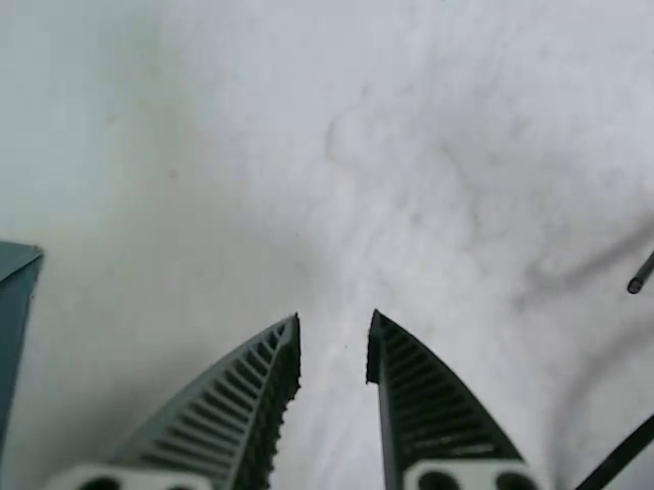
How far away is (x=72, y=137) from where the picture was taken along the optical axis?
164 mm

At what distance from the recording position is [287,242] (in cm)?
15.3

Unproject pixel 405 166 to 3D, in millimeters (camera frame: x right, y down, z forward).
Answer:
(29, -24, 152)

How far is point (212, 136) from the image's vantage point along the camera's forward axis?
15.9 centimetres

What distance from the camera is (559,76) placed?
5.90 inches

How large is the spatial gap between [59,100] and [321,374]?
0.132 metres

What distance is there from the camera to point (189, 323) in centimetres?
15.4

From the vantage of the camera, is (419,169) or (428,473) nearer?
(428,473)

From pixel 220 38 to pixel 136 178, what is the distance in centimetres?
5.6

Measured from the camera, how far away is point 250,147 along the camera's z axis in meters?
0.157

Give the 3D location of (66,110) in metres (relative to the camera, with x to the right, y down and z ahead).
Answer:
(-0.088, -0.045, 0.165)

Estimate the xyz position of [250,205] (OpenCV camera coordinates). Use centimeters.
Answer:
(-2.2, -1.1, 15.5)

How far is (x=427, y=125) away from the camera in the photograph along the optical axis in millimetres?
152

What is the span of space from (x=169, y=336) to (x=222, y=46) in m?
0.100

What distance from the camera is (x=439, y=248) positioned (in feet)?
0.488

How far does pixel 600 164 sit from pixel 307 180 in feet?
0.304

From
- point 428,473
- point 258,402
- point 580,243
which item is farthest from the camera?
point 580,243

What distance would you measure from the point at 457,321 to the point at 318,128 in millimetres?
77

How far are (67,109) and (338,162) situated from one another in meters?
0.098

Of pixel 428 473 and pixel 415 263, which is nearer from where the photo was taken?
pixel 428 473

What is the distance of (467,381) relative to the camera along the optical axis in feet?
0.477

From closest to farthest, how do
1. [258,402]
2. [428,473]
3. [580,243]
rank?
[428,473] < [258,402] < [580,243]

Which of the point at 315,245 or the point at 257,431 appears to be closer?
the point at 257,431
